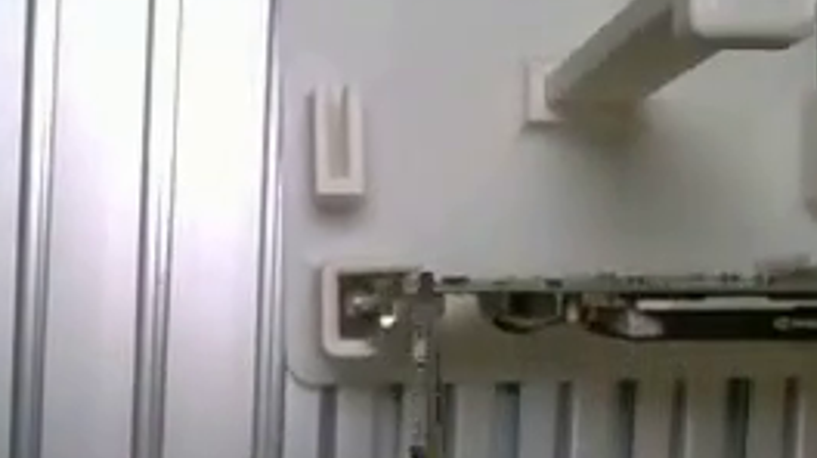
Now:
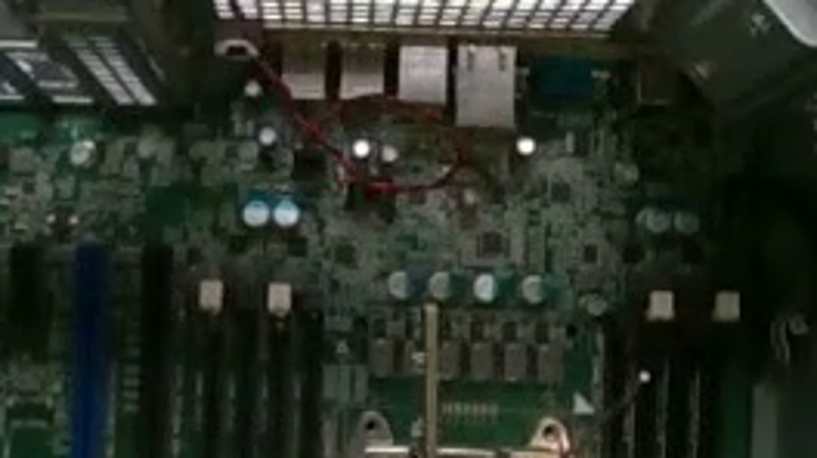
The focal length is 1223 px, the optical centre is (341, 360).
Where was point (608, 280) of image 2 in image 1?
out of view
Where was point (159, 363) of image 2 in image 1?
out of view
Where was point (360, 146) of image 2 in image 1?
out of view
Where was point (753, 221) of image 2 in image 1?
out of view
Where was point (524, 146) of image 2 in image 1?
out of view
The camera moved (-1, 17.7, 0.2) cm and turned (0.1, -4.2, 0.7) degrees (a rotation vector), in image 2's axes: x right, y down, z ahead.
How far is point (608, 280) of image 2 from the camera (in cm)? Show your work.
Same point in image 1: out of view, so can't triangulate
Depth by eye ≈ 38.7 cm
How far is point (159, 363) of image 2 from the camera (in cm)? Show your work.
Same point in image 1: out of view, so can't triangulate
Depth by eye ≈ 38.3 cm
